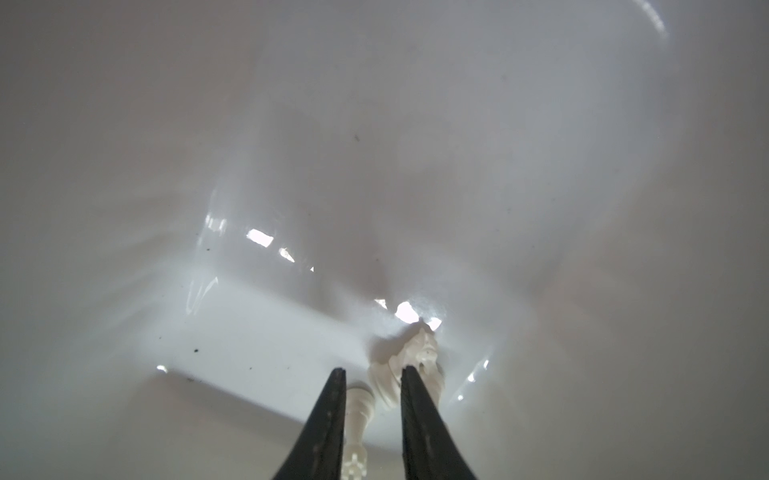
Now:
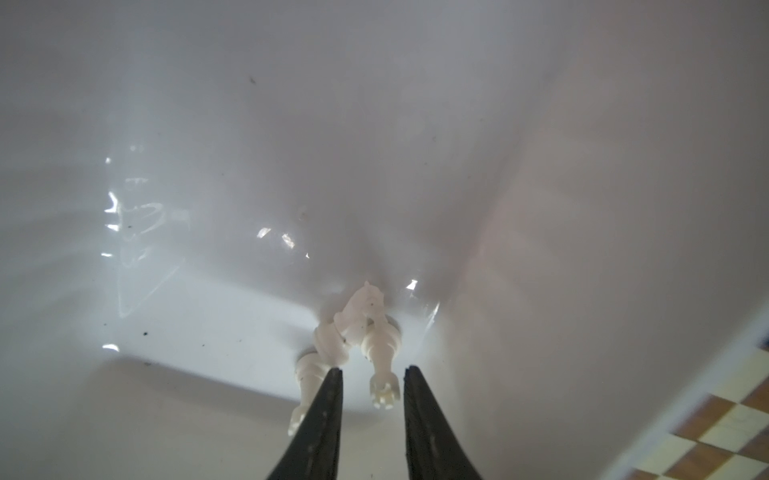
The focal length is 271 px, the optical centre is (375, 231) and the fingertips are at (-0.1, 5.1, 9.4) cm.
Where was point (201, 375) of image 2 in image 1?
[240, 397]
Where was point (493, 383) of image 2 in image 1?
[544, 439]
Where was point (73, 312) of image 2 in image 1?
[135, 326]
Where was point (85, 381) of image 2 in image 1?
[133, 394]
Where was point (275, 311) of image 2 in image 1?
[328, 344]
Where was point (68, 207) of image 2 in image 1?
[165, 228]
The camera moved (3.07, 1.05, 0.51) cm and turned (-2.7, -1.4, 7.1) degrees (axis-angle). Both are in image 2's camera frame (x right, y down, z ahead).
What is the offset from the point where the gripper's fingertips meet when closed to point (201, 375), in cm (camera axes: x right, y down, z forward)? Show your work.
In image 1: (240, 397)
Lens distortion: small
Corrected for the turn = (240, 397) rotated by (2.7, 1.4, -7.1) degrees = (272, 393)
Disparity in x = 272 - 201 = 71 px
Pixels from centre = 272 - 375 = -103 px
Depth = (focal length × move right - pixels from centre × move ahead) / disparity = (271 × 3.07 - (-103) × 0.51) / 71 = (831.97 - (-52.53)) / 71 = 884.5 / 71 = 12.5 cm
Right of the camera ≈ -8.0 cm
Down from the camera ≈ 6.3 cm
From the fingertips = (right, down, depth) - fingertips = (-8.0, 6.3, 12.5) - (-0.1, 5.1, 9.4) = (-7.9, 1.2, 3.1) cm
Is that point where the fingertips would close? no
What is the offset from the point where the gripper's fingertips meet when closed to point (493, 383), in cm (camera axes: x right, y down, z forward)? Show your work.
In image 1: (544, 439)
Lens distortion: small
Corrected for the turn = (544, 439) rotated by (2.7, 1.4, -7.1) degrees = (571, 400)
Disparity in x = 571 - 493 = 78 px
Pixels from centre = 571 - 375 = 196 px
Depth = (focal length × move right - pixels from centre × move ahead) / disparity = (271 × 3.07 - 196 × 0.51) / 78 = (831.97 - 99.96) / 78 = 732.01 / 78 = 9.4 cm
Right of the camera ≈ 4.1 cm
Down from the camera ≈ 5.0 cm
From the fingertips = (right, down, depth) - fingertips = (4.1, 5.0, 9.4) - (-0.1, 5.1, 9.4) = (4.2, -0.1, 0.0) cm
Is that point where the fingertips would close? maybe
